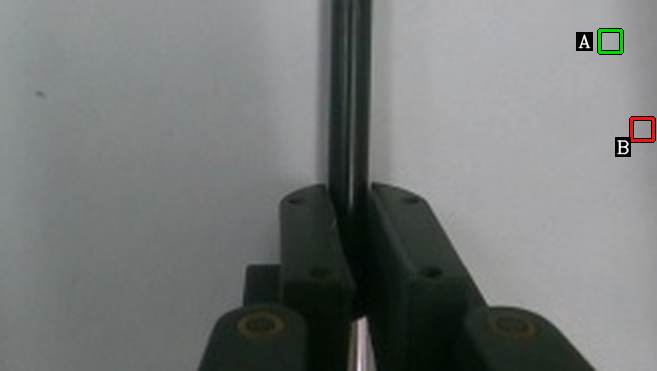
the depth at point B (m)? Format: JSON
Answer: {"value_m": 0.117}
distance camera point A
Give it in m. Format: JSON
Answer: {"value_m": 0.117}
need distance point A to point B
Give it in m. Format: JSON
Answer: {"value_m": 0.018}
